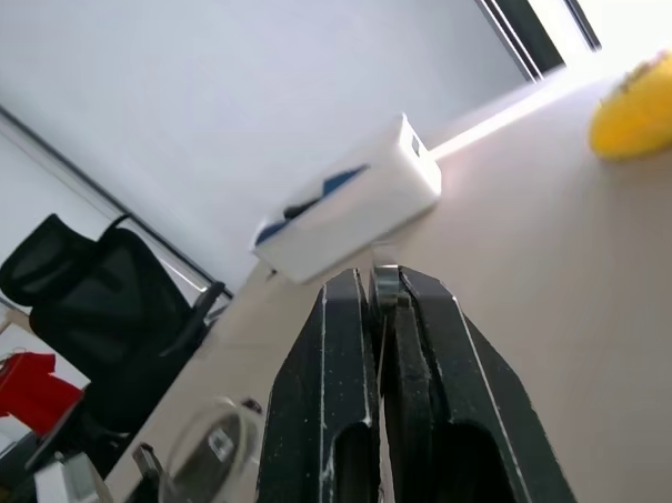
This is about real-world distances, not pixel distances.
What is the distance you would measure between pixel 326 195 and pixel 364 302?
16.30 inches

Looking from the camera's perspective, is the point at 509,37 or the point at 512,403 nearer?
the point at 512,403

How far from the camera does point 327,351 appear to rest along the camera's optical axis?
66mm

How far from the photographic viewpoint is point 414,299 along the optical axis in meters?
0.077

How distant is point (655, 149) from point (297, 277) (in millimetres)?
400

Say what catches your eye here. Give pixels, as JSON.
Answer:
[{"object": "mug", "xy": [208, 455]}]

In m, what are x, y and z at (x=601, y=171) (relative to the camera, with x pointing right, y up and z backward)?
(0.189, 0.057, -0.312)

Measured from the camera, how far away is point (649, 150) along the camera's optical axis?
288 millimetres

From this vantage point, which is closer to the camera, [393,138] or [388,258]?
[388,258]

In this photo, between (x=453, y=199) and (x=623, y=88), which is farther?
(x=453, y=199)

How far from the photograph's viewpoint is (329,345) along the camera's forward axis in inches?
2.64

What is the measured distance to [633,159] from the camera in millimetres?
297

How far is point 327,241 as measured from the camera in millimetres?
523

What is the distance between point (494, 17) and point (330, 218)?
0.437m

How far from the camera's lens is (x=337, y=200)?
18.89 inches

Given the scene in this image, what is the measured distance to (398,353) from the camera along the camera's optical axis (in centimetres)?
6.6

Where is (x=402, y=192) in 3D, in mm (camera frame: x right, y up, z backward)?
(69, 61, -457)

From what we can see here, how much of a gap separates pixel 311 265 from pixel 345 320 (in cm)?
48.3
